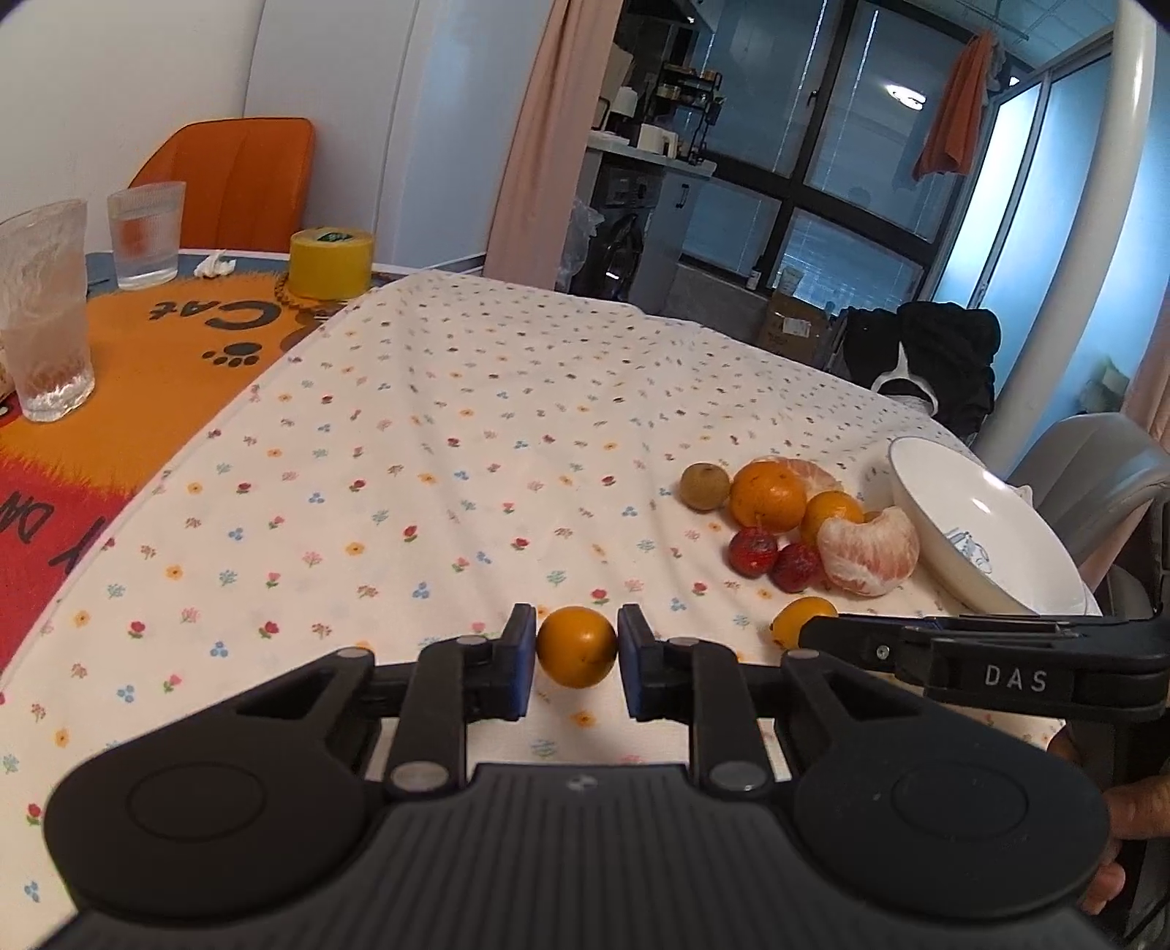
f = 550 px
Centered and lined up on top of the brownish-green fruit at (704, 486), would the yellow tape roll extend past both ends of it?
Yes.
Using a heat-style depth colormap where near is light and far is dark, would the yellow tape roll or the small round orange fruit at (575, 641) be the darker patch? Answer the yellow tape roll or the small round orange fruit at (575, 641).
The yellow tape roll.
If a point cloud filter discards everything nearer than a cutoff distance, which of the yellow tape roll or the small round orange fruit at (575, 641) could survive while the other is cut?
The yellow tape roll.
If you stood in front of the camera facing into its lens, which hand would be on the side of the yellow tape roll: right or left?
Right.
Dragging the yellow tape roll to the left in the image: away from the centre or toward the centre?
Away from the centre.
Would you be wrong to say the white plate at (997, 555) is in neither the centre nor the right of the picture?
Yes.
